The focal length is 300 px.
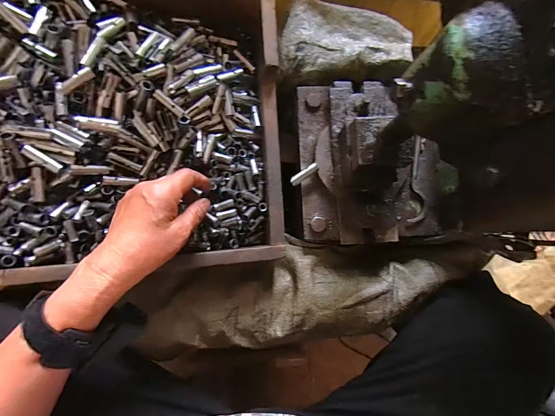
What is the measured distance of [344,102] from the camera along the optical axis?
0.388m

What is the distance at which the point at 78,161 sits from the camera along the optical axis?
32.4cm

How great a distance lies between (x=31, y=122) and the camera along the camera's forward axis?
0.307 m

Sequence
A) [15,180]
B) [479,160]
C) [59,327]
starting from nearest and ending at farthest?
[479,160]
[59,327]
[15,180]

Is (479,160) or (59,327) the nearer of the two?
(479,160)

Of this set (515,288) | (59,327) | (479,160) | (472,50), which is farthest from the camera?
(515,288)

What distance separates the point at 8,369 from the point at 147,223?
0.148 m

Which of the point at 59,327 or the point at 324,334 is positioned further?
the point at 324,334

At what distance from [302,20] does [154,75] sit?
220 millimetres

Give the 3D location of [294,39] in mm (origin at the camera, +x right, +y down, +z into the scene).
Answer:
(23, -233, 411)

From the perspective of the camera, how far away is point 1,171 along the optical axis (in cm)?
30.9

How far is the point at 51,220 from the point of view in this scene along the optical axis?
1.074 ft

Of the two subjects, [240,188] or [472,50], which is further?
[240,188]

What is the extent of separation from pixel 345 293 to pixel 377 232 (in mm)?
90

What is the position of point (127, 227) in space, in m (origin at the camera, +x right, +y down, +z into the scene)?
(-0.135, 0.017, 0.267)

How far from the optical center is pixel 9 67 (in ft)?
1.011

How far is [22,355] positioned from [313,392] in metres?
0.739

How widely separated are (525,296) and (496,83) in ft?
1.610

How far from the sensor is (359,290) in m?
0.392

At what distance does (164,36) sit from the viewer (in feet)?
1.151

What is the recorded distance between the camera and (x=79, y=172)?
1.076 ft

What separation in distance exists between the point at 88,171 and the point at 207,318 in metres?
0.227

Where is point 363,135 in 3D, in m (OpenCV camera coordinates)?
(0.090, -0.076, 0.311)
